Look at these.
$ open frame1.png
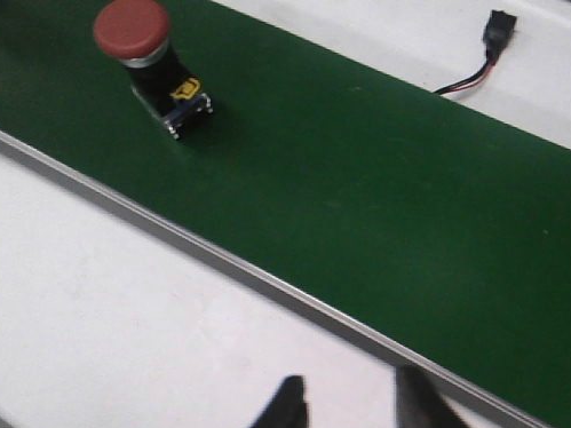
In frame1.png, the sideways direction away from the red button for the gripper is right.
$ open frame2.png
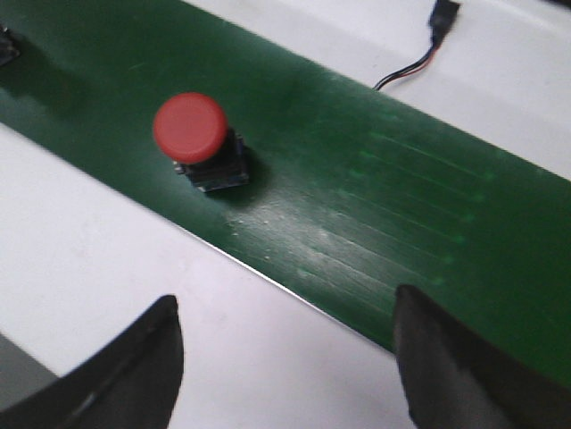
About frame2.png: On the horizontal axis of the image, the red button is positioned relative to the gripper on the left.
